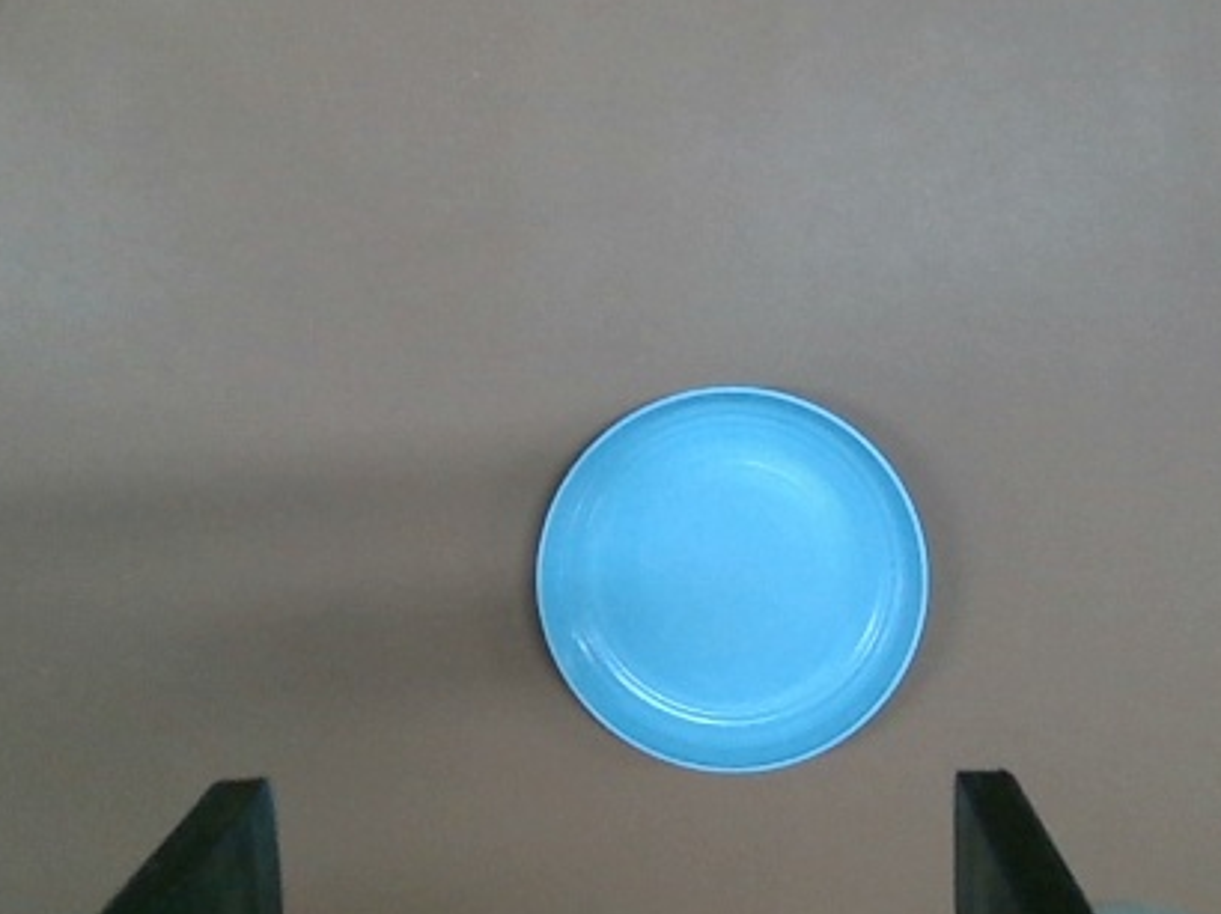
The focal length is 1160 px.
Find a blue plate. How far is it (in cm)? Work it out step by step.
Location: (731, 567)
Edge pixels: (537, 579), (927, 579)
Apparent span = 927 - 537 = 390 px
Real span ≈ 19.8 cm
Depth = focal length · real span / apparent span = 1160 · 19.8 / 390 = 58.9 cm
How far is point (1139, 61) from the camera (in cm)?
58.3
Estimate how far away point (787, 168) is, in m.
0.591
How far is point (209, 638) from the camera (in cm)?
61.4
